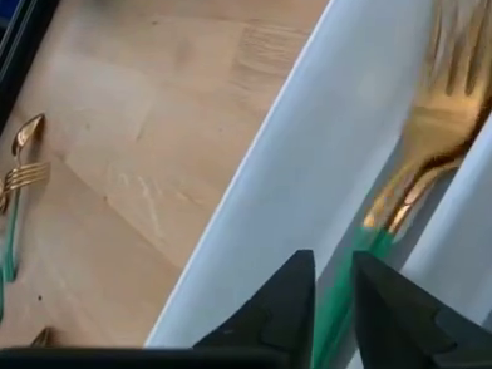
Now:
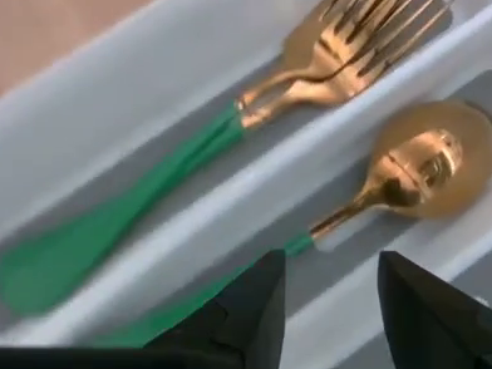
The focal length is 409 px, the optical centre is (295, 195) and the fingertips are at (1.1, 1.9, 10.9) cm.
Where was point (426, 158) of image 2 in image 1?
out of view
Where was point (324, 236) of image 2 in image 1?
out of view
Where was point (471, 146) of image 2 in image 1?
out of view
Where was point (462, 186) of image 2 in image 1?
out of view
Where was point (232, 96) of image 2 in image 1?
[366, 209]
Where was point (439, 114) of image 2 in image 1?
out of view
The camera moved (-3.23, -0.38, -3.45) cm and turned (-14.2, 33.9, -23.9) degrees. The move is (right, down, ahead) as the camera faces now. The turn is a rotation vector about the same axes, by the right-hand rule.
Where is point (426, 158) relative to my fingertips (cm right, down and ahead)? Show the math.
In image 1: out of view, so can't triangulate
Depth ~ 15.8 cm
Right of the camera = (x - centre x) * depth / focal length = (426 - 295) * 15.8 / 409 = 5.1 cm
Down from the camera = (y - centre y) * depth / focal length = (158 - 195) * 15.8 / 409 = -1.4 cm
From the fingertips = (right, down, depth) - fingertips = (5.1, -1.4, 15.8) - (1.1, 1.9, 10.9) = (4.0, -3.3, 4.9) cm
Is that point where the fingertips would close? no
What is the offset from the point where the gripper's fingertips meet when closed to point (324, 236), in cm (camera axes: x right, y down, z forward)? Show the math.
In image 1: out of view, so can't triangulate
Depth ~ 16.2 cm
Right of the camera = (x - centre x) * depth / focal length = (324 - 295) * 16.2 / 409 = 1.1 cm
Down from the camera = (y - centre y) * depth / focal length = (236 - 195) * 16.2 / 409 = 1.6 cm
From the fingertips = (right, down, depth) - fingertips = (1.1, 1.6, 16.2) - (1.1, 1.9, 10.9) = (0.0, -0.3, 5.3) cm
Is that point where the fingertips would close? no
